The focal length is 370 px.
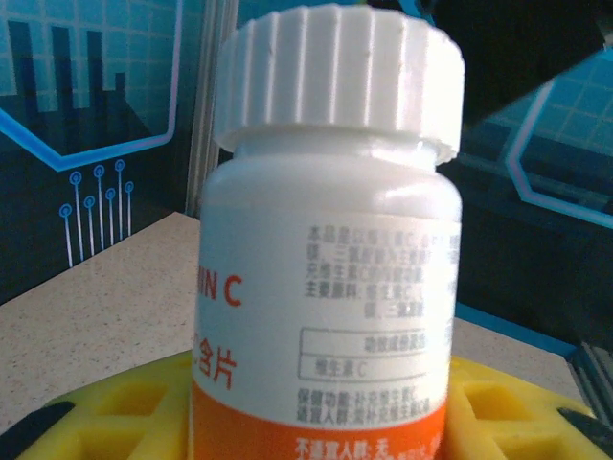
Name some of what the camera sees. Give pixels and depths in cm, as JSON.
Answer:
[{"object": "bottle", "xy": [326, 287], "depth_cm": 4.7}]

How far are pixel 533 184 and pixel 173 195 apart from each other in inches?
23.37

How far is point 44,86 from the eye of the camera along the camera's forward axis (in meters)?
0.388

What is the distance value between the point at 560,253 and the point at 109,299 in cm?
65.4

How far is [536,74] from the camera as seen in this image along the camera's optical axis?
0.120 m

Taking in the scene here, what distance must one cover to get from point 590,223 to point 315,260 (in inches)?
25.69

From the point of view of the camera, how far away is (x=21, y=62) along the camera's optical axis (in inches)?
14.14

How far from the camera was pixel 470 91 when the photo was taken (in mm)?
141

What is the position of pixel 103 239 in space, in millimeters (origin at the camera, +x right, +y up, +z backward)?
(-298, -14, -545)

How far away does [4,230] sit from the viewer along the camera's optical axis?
0.397 metres

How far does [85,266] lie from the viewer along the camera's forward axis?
509 mm

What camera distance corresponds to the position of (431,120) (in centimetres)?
5.3

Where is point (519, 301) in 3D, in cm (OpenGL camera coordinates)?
(35.8, -12.1, -62.1)

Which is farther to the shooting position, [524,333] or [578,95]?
[524,333]

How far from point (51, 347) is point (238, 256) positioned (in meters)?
0.443

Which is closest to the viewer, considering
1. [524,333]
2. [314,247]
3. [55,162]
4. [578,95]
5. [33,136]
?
[314,247]

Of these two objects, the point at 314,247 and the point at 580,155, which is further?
the point at 580,155

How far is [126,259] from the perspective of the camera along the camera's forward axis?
21.44 inches
